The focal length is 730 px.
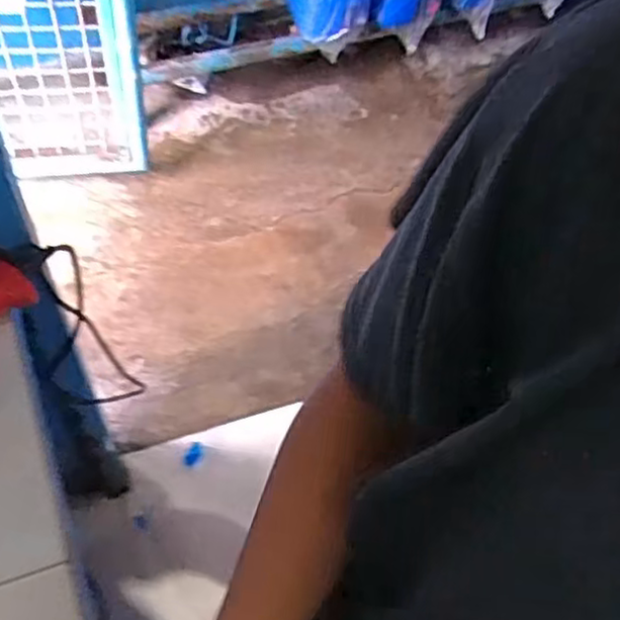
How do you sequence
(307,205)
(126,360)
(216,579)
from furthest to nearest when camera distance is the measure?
(307,205) → (126,360) → (216,579)

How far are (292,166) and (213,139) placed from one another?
0.212 m

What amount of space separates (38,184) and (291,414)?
2.677 feet

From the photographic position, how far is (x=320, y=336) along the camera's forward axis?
1608mm

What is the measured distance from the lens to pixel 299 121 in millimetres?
1875

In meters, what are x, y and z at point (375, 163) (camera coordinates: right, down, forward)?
(0.153, -0.359, 1.806)

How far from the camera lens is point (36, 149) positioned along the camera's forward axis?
1.609 m

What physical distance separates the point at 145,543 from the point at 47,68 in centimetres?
95.4

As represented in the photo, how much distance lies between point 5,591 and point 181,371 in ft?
3.371

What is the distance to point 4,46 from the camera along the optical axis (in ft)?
4.444

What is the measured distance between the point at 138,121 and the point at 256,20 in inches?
20.69

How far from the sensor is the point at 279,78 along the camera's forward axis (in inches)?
75.76

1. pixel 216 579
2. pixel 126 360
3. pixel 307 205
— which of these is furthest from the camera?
pixel 307 205

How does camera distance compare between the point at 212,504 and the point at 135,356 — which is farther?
the point at 135,356

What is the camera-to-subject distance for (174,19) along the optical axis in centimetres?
180.6

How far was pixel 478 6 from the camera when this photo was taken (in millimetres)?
1835

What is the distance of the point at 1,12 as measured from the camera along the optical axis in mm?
1301

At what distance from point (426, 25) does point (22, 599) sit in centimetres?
168.7

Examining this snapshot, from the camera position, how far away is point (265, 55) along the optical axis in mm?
1739

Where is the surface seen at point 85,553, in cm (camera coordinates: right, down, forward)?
(-40.1, 43.2, 125.2)

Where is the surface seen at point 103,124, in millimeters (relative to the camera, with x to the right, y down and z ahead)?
(-465, -414, 1587)

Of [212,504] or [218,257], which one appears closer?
[212,504]

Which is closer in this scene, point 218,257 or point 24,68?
point 24,68
